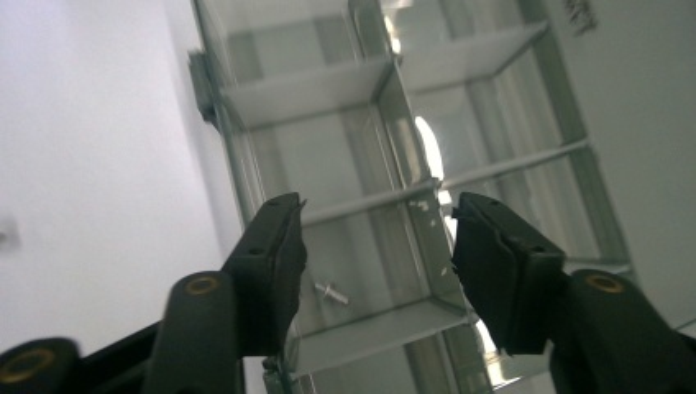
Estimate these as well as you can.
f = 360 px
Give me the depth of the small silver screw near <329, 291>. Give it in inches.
Estimated at 6.2in.
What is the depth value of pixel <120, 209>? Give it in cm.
That's 15.4cm.
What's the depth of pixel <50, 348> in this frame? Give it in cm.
Roughly 5.3cm.
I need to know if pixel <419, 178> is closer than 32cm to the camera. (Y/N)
Y
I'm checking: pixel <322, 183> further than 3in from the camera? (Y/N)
Y
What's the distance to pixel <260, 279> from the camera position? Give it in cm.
Looks like 6.9cm.
